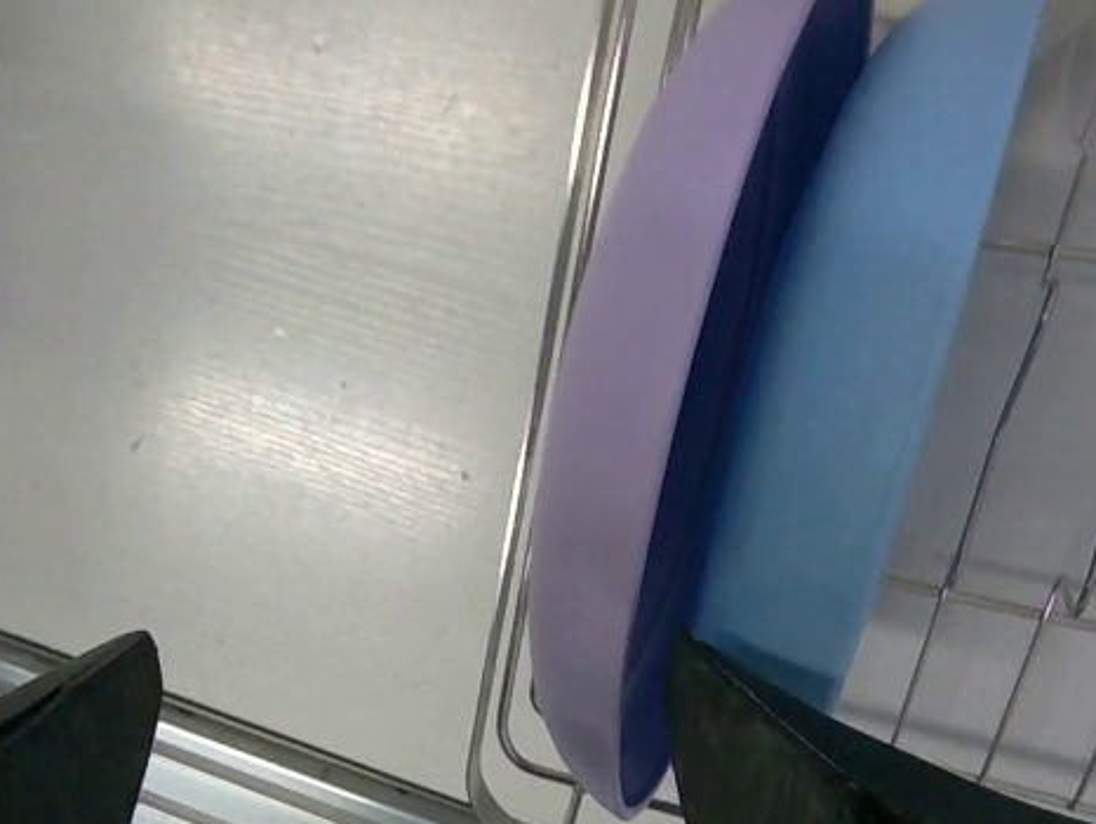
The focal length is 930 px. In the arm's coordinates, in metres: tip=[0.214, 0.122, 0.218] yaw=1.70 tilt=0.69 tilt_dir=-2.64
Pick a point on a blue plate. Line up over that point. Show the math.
Blue plate: at (873, 281)
Going straight down, the gripper lands at: (594, 460)
Error right in the image ≈ 0.065 m
Error up in the image ≈ 0.058 m
Image right, in the arm's axes = (cos(yaw), sin(yaw)) = (cos(1.70), sin(1.70)) = (-0.129, 0.992)
Image up, in the arm's axes = (-sin(yaw), cos(yaw)) = (-0.992, -0.129)
Move = error right · image right + error up · image up = 0.065 · (-0.129, 0.992) + 0.058 · (-0.992, -0.129) = (-0.066, 0.057) m
Target = tip + move = (0.214, 0.122) + (-0.066, 0.057) = (0.148, 0.179) m
Distance to move = √((-0.066)² + 0.057²) = 0.087 m
Lined up to begin with (within 0.02 m)? 0.087 ≥ 0.02, so no
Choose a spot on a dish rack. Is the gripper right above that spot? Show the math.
Dish rack: at (1019, 639)
Going straight down, the gripper lands at: (594, 460)
Error right in the image ≈ 0.149 m
Error up in the image ≈ -0.056 m
Image right, in the arm's axes = (cos(yaw), sin(yaw)) = (cos(1.70), sin(1.70)) = (-0.129, 0.992)
Image up, in the arm's axes = (-sin(yaw), cos(yaw)) = (-0.992, -0.129)
Move = error right · image right + error up · image up = 0.149 · (-0.129, 0.992) + (-0.056) · (-0.992, -0.129) = (0.036, 0.155) m
Target = tip + move = (0.214, 0.122) + (0.036, 0.155) = (0.250, 0.277) m
Distance to move = √(0.036² + 0.155²) = 0.159 m
Lined up (within 0.02 m)? 0.159 ≥ 0.02, so no
